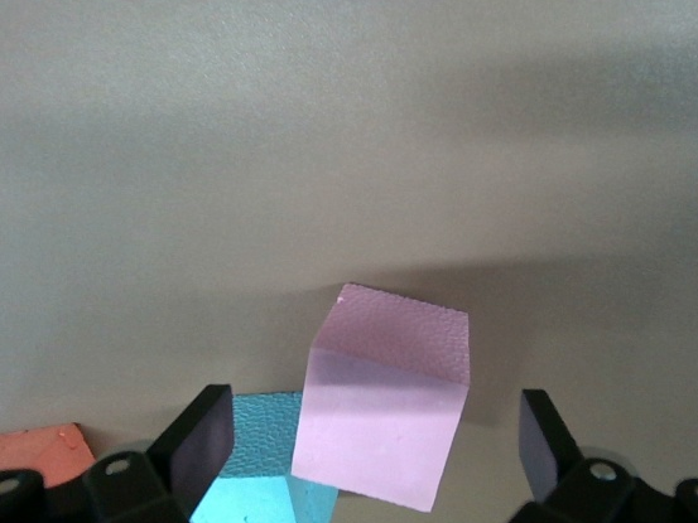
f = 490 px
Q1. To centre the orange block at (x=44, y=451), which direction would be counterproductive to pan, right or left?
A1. right

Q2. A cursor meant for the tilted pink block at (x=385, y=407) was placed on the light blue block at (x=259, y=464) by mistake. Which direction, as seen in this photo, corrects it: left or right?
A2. right

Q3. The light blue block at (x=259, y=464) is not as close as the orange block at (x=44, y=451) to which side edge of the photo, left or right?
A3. left

